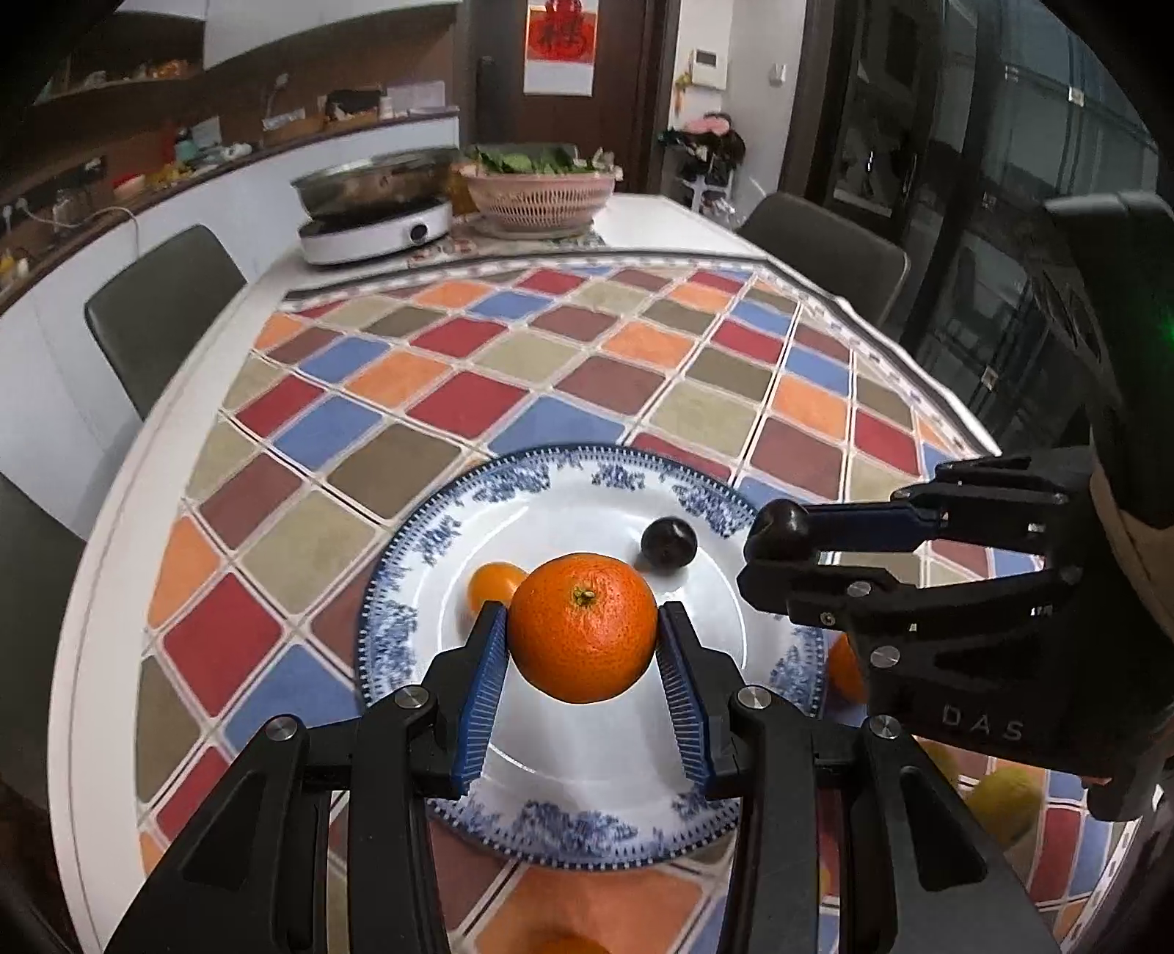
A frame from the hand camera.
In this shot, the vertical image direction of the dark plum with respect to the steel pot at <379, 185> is down.
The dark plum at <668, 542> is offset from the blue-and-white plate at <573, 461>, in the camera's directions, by 4.6 centimetres right, 4.2 centimetres down and 4.6 centimetres back.
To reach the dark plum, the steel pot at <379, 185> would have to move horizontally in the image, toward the right.
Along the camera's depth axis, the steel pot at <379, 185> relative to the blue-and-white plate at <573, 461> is farther.
